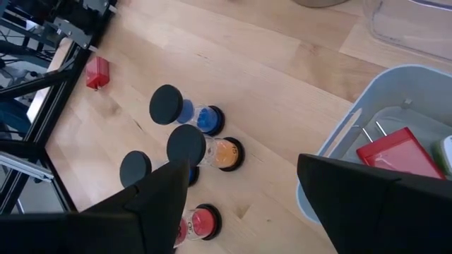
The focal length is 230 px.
To close the gap between the red block seen at x=97, y=71 and the orange-sand timer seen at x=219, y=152 by moving only the orange-sand timer, which way should the arm slide it in the image, left or right?
Answer:
left
Which thirds line would the red block seen at x=97, y=71 have to cross the centre of the frame to reach: left or right?
Answer:
right
If this scene were split into depth-ordered layers for compositing, would the layer for the orange-sand timer sit below the layer for the red block seen at x=97, y=71?
Answer:
no
In a camera frame with z pointing forward, is the z-offset from the red block seen at x=97, y=71 to the orange-sand timer positive or negative?
Answer:
negative
